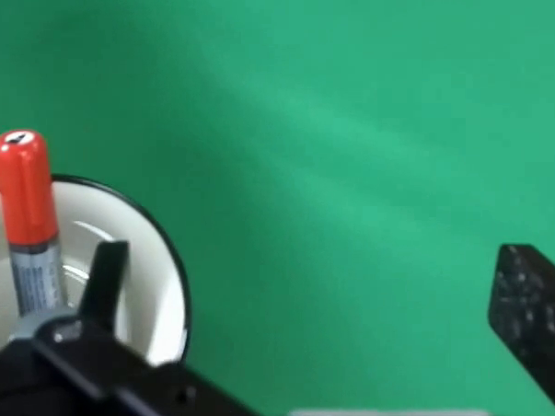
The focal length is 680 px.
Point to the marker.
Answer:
[26,199]

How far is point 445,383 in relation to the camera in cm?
35.7

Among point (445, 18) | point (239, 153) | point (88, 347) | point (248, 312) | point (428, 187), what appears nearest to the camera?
point (88, 347)

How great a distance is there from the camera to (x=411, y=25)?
1.390 ft

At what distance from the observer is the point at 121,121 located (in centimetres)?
33.5

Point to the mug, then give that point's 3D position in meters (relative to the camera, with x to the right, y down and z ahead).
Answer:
[154, 268], at (-0.044, 0.021, 0.235)

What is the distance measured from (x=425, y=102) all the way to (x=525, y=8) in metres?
0.115

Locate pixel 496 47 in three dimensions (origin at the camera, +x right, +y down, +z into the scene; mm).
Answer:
(136, -101, 443)

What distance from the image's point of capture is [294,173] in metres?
0.362

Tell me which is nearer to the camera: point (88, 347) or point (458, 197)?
point (88, 347)

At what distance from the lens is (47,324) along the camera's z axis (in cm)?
11.3

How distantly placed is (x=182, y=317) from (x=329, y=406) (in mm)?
127

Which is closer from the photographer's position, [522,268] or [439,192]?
[522,268]

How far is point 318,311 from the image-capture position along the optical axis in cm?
34.3

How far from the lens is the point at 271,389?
32.2cm

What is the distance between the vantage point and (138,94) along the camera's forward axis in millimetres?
343

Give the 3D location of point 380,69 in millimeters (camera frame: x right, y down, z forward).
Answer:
(59, -81, 404)

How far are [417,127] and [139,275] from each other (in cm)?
22.0

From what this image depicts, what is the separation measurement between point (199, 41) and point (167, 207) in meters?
0.098
